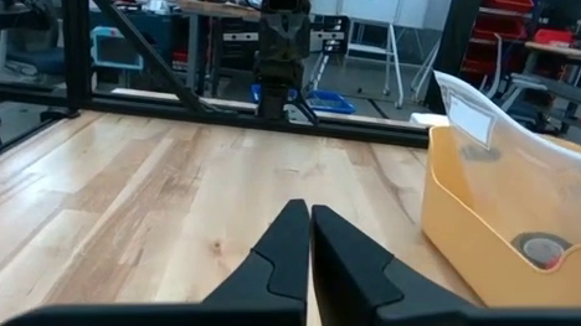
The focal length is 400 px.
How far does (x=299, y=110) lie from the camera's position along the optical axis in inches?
30.77

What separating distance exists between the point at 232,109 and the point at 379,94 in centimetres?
449.8

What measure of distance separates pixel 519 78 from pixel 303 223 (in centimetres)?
378.2

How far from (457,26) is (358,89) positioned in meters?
1.327

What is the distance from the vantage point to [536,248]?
0.365 metres

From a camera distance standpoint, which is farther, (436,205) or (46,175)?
(46,175)

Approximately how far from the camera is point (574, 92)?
3.053 meters

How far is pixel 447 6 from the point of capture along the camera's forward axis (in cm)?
462.5

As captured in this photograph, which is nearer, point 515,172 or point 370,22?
point 515,172

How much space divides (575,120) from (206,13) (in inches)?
120.32

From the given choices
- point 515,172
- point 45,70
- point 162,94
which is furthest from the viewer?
point 45,70

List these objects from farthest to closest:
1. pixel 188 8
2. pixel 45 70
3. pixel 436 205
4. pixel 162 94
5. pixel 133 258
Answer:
pixel 45 70 → pixel 188 8 → pixel 162 94 → pixel 436 205 → pixel 133 258

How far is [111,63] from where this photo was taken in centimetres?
237.1

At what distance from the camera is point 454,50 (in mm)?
4280

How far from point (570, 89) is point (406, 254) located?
3386 millimetres

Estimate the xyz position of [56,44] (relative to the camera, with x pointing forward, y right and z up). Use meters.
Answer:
(2.889, -1.755, 0.893)

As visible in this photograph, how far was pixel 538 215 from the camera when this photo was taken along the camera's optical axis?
1.185 ft

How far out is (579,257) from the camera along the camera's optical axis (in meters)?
0.268

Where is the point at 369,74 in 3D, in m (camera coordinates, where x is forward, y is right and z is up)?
(5.048, 0.981, 1.107)

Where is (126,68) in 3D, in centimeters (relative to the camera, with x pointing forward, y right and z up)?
(241.3, -101.7, 58.3)

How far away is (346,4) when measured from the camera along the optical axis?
4.609 metres

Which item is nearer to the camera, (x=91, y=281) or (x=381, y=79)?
(x=91, y=281)

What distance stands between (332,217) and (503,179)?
1.014ft
